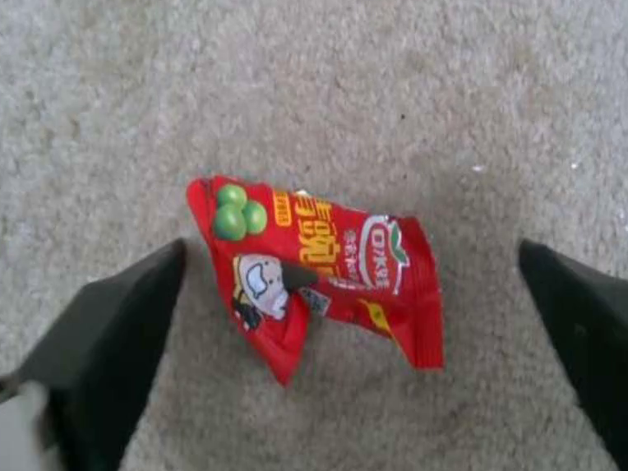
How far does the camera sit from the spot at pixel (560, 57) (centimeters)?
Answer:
14.0 cm.
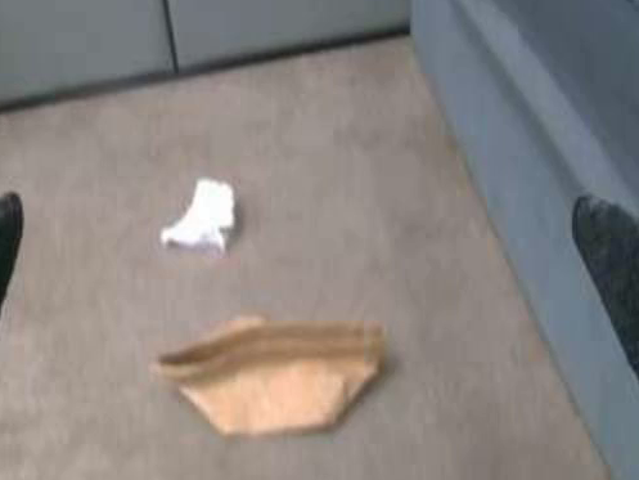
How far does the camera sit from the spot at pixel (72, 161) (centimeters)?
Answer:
94.9 cm.
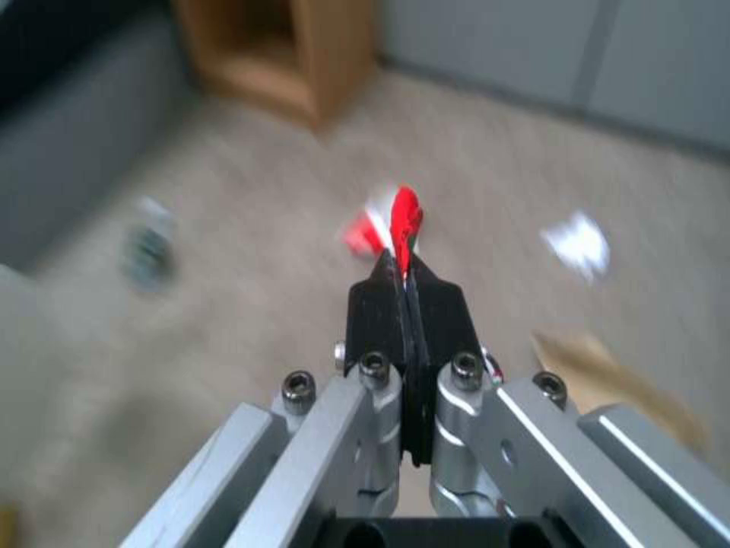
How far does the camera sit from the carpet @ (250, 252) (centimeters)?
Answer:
71.1 cm.
